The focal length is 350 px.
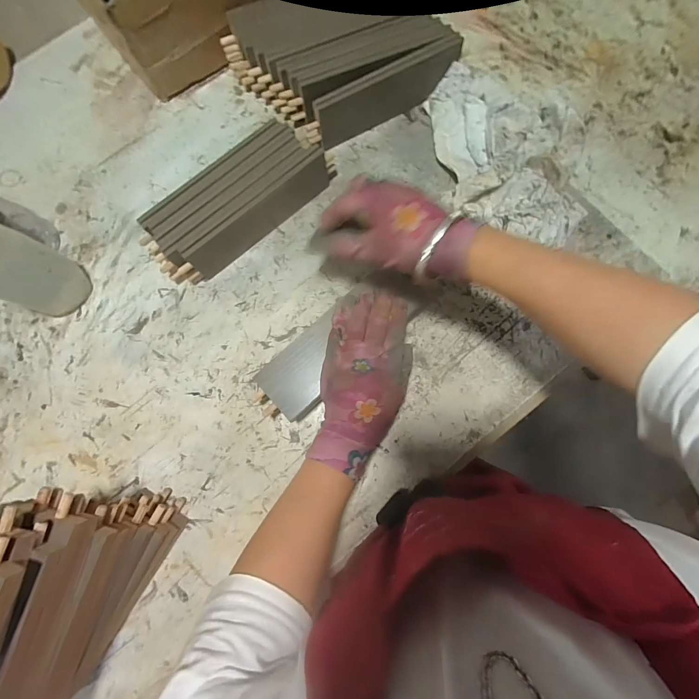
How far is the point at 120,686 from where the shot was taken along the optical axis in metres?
0.383

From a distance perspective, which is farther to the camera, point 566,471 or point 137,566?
point 566,471

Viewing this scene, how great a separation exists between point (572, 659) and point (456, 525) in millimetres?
80

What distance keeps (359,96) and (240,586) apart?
54.2cm

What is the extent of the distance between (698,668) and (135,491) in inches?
18.93

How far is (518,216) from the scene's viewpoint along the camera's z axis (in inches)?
16.51

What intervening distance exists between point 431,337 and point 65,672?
1.567ft

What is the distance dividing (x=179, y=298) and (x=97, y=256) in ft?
0.424

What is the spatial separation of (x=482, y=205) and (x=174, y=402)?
0.454 m

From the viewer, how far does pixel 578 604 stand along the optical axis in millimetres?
165

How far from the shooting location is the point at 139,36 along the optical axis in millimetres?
414

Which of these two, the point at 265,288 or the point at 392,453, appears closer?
the point at 392,453

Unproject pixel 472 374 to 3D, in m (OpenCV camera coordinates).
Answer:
(0.149, 0.030, 0.425)

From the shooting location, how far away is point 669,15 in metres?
0.538

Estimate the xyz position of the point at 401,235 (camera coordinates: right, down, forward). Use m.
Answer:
(0.042, -0.091, 0.281)

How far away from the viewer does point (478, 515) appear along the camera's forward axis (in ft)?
0.801

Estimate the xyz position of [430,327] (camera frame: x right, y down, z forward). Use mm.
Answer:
(101, -27, 437)

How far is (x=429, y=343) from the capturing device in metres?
0.433

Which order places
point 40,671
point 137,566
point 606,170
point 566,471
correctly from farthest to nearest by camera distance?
point 566,471 → point 606,170 → point 137,566 → point 40,671

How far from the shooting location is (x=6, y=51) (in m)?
0.496

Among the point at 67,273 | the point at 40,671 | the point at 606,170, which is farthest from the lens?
the point at 606,170

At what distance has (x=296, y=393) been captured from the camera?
15.05 inches

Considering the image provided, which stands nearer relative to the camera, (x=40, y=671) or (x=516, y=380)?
(x=40, y=671)
